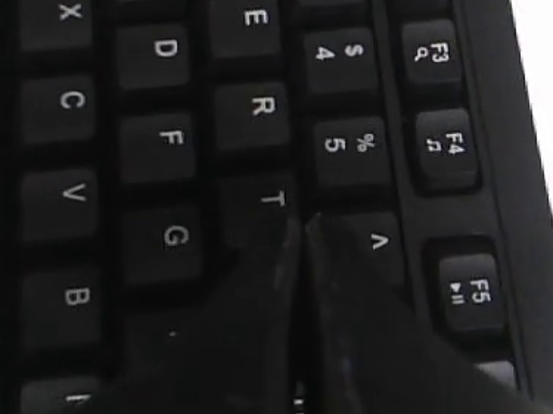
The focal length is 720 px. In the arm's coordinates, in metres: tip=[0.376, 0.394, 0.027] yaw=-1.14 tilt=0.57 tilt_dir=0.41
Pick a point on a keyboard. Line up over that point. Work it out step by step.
Keyboard: at (161, 21)
Spot straight below the gripper: (296, 300)
Offset right in the image ≈ -0.030 m
Offset up in the image ≈ 0.055 m
Image right, in the arm's axes = (cos(yaw), sin(yaw)) = (cos(-1.14), sin(-1.14)) = (0.418, -0.909)
Image up, in the arm's axes = (-sin(yaw), cos(yaw)) = (0.909, 0.418)
Move = offset right · image right + offset up · image up = -0.030 · (0.418, -0.909) + 0.055 · (0.909, 0.418) = (0.037, 0.050) m
Target = tip + move = (0.376, 0.394) + (0.037, 0.050) = (0.413, 0.444) m
Distance to move = √(0.037² + 0.050²) = 0.062 m
Already lined up (within 0.02 m)? 0.062 ≥ 0.02, so no
